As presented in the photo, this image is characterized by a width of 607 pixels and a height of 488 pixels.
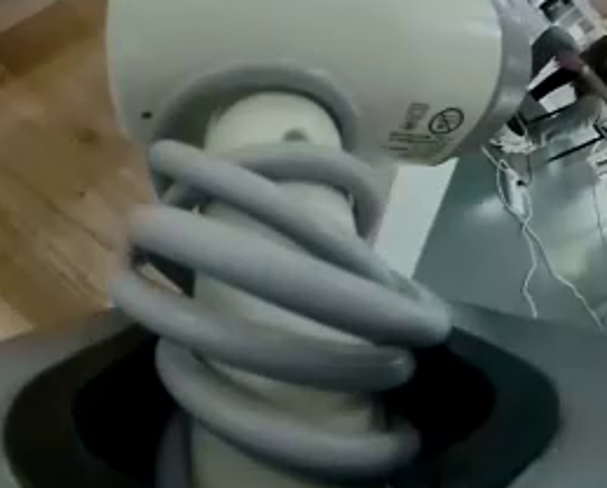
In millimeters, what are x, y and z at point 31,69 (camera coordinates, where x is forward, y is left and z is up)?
(186, 194, 111)

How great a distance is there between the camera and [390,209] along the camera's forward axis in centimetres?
18.3

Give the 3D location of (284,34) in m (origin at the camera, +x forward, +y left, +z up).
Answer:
(0.087, 0.004, 0.058)

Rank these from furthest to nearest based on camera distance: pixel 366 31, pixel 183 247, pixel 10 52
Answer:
pixel 10 52 → pixel 366 31 → pixel 183 247

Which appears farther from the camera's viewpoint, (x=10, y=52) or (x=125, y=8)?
(x=10, y=52)

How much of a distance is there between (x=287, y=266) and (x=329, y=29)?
69 millimetres

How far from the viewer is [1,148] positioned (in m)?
0.17

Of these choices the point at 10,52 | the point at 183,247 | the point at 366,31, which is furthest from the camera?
the point at 10,52

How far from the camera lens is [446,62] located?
99 mm

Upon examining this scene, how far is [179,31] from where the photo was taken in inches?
3.21

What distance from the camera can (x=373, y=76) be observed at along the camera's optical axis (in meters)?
0.10

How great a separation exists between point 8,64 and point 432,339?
29.0 centimetres

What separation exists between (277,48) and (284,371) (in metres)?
0.08

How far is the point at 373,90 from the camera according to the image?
0.334 ft

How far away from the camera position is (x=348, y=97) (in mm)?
102

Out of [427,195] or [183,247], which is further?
[427,195]

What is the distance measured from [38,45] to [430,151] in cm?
27.2

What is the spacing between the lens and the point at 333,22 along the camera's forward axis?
8.9cm

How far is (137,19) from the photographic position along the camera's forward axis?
7.8cm

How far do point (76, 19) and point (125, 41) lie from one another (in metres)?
0.21

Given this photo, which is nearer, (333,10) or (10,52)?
(333,10)

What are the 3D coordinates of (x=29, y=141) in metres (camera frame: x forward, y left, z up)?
(0.184, 0.177, 0.055)

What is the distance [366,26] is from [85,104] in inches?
8.32
